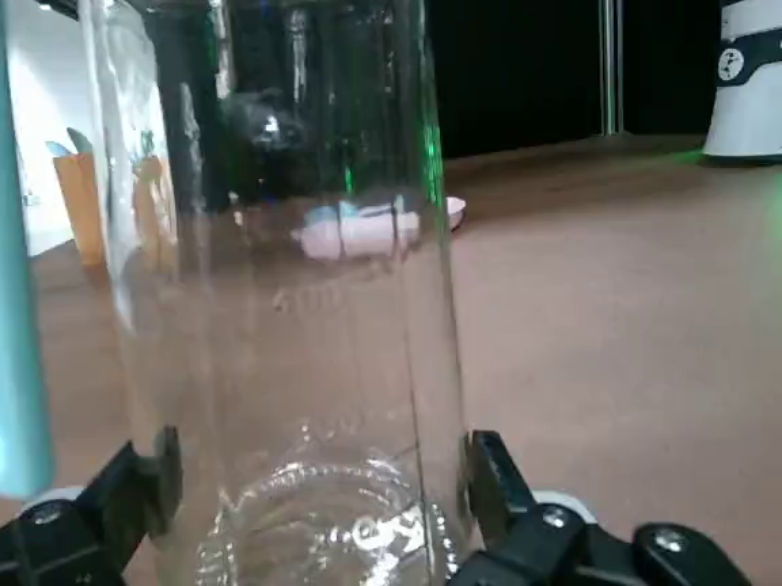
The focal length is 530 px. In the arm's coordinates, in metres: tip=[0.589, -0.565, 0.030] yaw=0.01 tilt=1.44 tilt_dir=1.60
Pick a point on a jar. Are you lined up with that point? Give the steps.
Jar: at (273, 200)
Where the gripper would land, going straight down: (339, 523)
Error right in the image ≈ 0.005 m, ignoring height (the point only appears left of the landing spot because of the viewpoint)
Error up in the image ≈ -0.031 m, ignoring height (the point only appears above the landing spot because of the viewpoint)
Image right, in the arm's axes = (cos(yaw), sin(yaw)) = (cos(0.01), sin(0.01)) = (1.000, 0.010)
Image up, in the arm's axes = (-sin(yaw), cos(yaw)) = (-0.010, 1.000)
Move = error right · image right + error up · image up = 0.005 · (1.000, 0.010) + (-0.031) · (-0.010, 1.000) = (0.005, -0.031) m
Goal = tip + move = (0.589, -0.565) + (0.005, -0.031) = (0.594, -0.596) m
Length of the move = √(0.005² + (-0.031)²) = 0.031 m
Lined up (within 0.02 m)? 0.031 ≥ 0.02, so no
